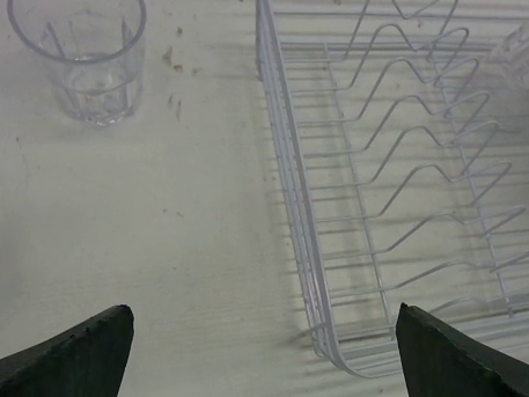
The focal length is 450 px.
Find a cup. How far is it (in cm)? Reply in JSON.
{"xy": [81, 26], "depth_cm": 35.0}
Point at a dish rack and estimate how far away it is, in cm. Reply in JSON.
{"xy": [433, 208], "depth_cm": 40.9}
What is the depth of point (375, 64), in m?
0.436
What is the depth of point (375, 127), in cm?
41.7
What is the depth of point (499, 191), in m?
0.430
